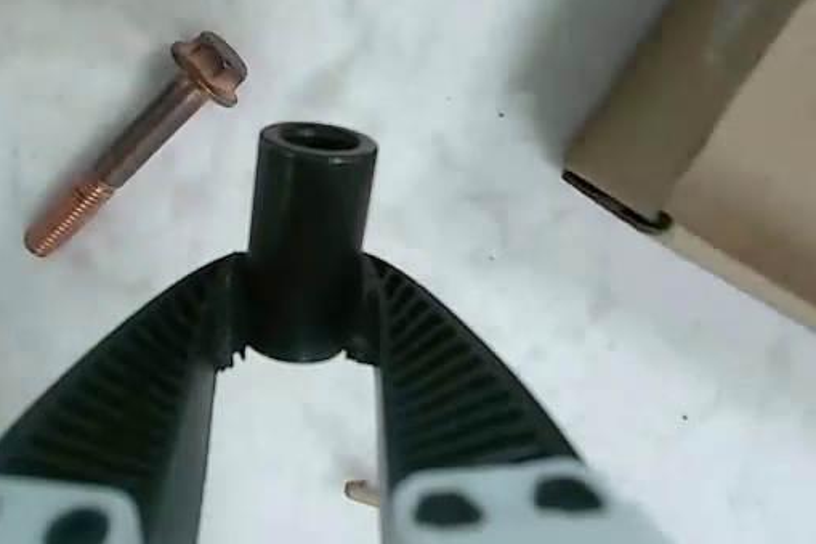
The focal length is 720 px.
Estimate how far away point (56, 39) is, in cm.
17.6
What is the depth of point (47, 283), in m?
0.19
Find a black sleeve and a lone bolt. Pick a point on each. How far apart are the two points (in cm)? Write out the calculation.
Black sleeve: at (311, 211), depth ≈ 11.0 cm
Lone bolt: at (135, 167), depth ≈ 17.6 cm
Gap in the image plane ≈ 4.4 cm
Depth gap = 17.6 − 11.0 = 6.6 cm
Distance = √(gap in the image plane² + depth gap²) = √(4.4² + 6.6²) = 7.9 cm
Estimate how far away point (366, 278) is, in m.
0.12
